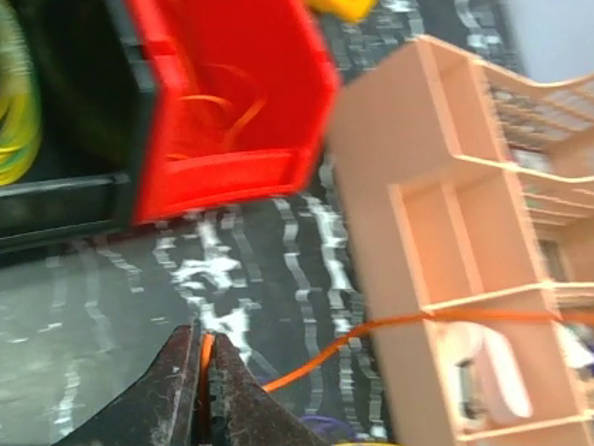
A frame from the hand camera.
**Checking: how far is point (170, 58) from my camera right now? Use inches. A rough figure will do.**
10 inches

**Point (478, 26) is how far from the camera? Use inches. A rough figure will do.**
29 inches

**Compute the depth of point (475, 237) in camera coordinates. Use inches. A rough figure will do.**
17 inches

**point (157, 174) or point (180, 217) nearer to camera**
Point (157, 174)

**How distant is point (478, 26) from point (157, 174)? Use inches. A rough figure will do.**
22 inches

